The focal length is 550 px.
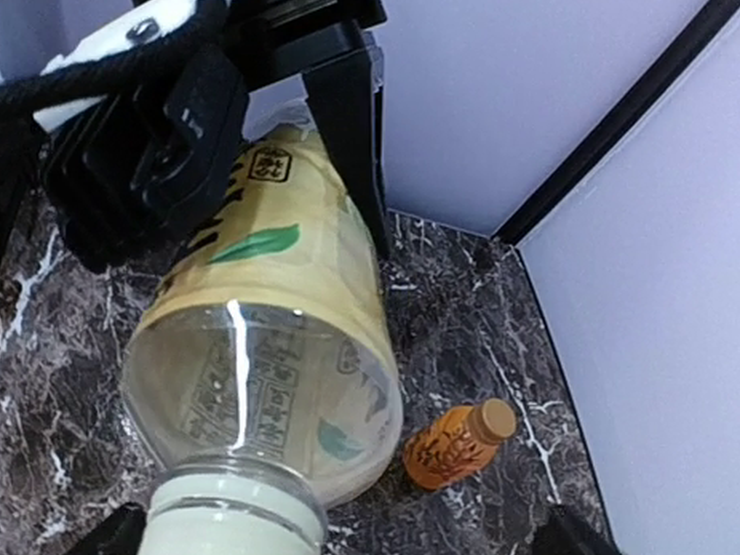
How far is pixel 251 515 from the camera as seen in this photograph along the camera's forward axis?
0.247 ft

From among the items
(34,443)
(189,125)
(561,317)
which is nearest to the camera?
(189,125)

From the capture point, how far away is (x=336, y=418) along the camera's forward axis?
0.10 meters

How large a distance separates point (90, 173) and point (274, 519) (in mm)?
63

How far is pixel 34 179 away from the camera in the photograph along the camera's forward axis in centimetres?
47.9

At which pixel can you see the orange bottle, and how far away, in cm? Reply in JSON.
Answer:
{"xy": [451, 451], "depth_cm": 47.1}

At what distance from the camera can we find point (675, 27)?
0.62m

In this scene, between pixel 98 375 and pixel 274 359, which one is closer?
pixel 274 359

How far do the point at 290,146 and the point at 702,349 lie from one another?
24.39 inches

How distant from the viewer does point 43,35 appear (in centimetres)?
49.9

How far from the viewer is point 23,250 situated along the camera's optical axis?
0.44 metres

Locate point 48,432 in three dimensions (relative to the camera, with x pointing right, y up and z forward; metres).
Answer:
(-0.251, -0.124, 0.368)

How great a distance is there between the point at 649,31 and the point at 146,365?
2.491 feet

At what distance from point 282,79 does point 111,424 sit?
14.18 inches

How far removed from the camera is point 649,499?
597 millimetres

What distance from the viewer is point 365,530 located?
463 mm

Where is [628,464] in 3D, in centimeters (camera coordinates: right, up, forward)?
(34.1, -24.6, 63.8)

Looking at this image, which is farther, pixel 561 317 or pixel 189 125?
pixel 561 317
